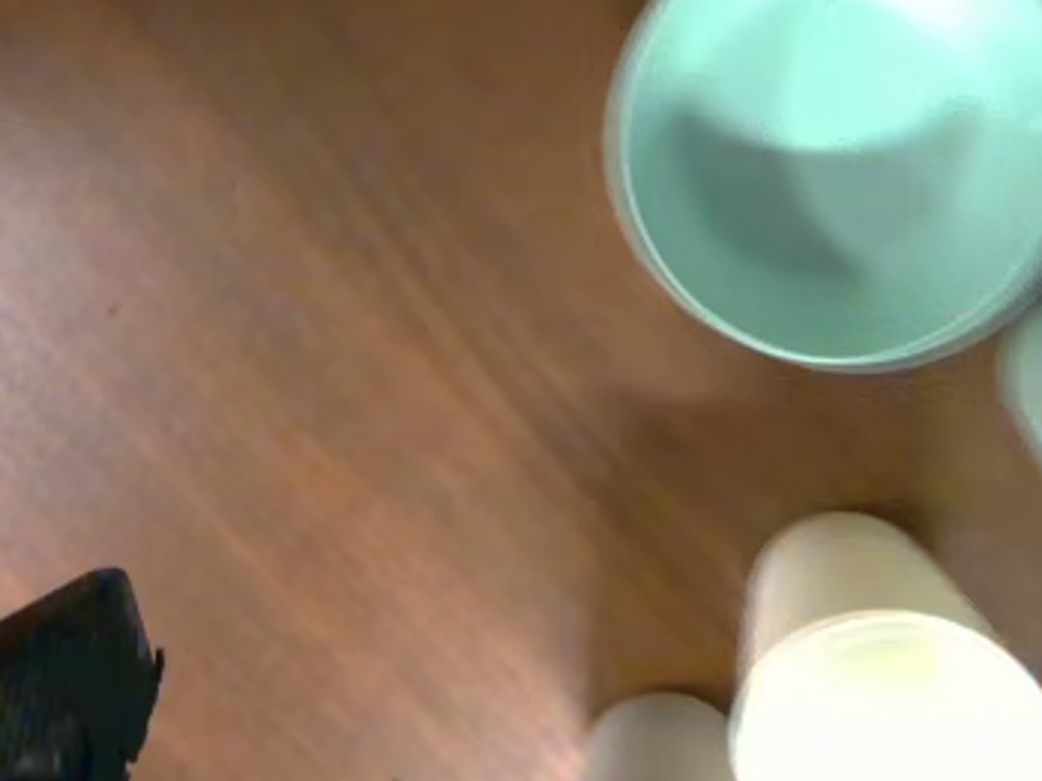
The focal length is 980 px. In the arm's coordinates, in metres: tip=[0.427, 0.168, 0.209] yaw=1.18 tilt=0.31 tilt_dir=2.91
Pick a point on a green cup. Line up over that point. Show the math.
Green cup: at (854, 109)
Where the gripper would land: (656, 284)
Error right in the picture: about 0.058 m
Error up in the picture: about 0.054 m
Picture right, in the arm's axes = (cos(yaw), sin(yaw)) = (cos(1.18), sin(1.18)) = (0.381, 0.925)
Picture up, in the arm's axes = (-sin(yaw), cos(yaw)) = (-0.925, 0.381)
Move = error right * picture right + error up * picture up = 0.058 * (0.381, 0.925) + 0.054 * (-0.925, 0.381) = (-0.028, 0.074) m
New position = tip + move = (0.427, 0.168) + (-0.028, 0.074) = (0.399, 0.242) m
Length of the move = sqrt((-0.028)^2 + 0.074^2) = 0.079 m
Lined up before the move (within 0.02 m)? 0.079 >= 0.02, so no
